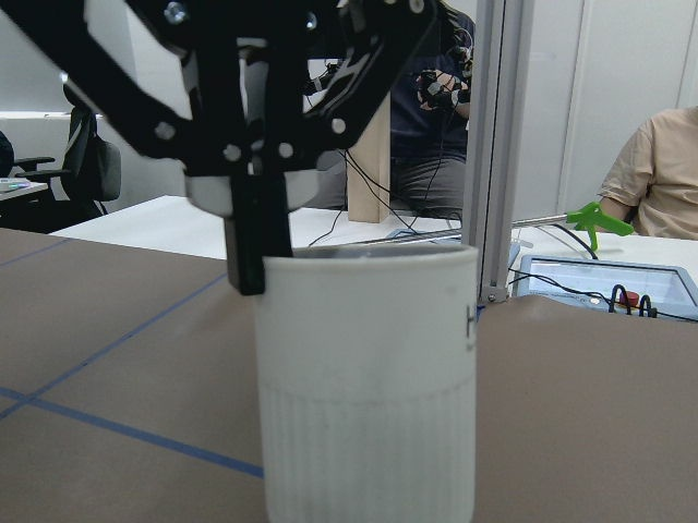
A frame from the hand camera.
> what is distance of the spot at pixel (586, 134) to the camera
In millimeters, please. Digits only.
2296
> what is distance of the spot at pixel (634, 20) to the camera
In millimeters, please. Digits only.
2087
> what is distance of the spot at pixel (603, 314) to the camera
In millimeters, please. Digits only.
655
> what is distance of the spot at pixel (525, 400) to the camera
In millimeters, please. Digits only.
491
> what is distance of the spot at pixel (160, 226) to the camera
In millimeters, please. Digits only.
1396
